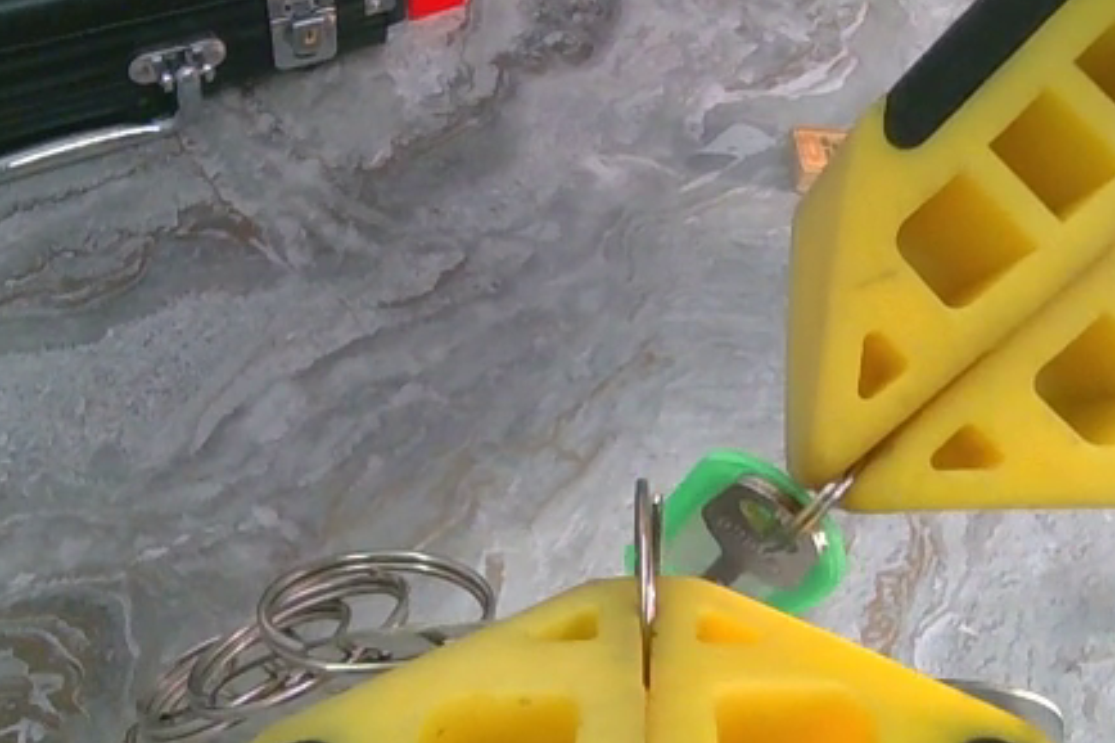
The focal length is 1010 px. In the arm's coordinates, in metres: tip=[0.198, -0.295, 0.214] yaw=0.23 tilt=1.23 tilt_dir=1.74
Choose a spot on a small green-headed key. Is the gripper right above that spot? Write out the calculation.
Small green-headed key: at (748, 541)
Going straight down, the gripper lands: below the image
Error right in the image ≈ 0.014 m
Error up in the image ≈ 0.016 m
Image right, in the arm's axes = (cos(yaw), sin(yaw)) = (cos(0.23), sin(0.23)) = (0.974, 0.228)
Image up, in the arm's axes = (-sin(yaw), cos(yaw)) = (-0.228, 0.974)
Move = error right · image right + error up · image up = 0.014 · (0.974, 0.228) + 0.016 · (-0.228, 0.974) = (0.010, 0.019) m
Goal = tip + move = (0.198, -0.295) + (0.010, 0.019) = (0.208, -0.276) m
Length of the move = √(0.010² + 0.019²) = 0.021 m
Lined up (within 0.02 m)? 0.021 ≥ 0.02, so no
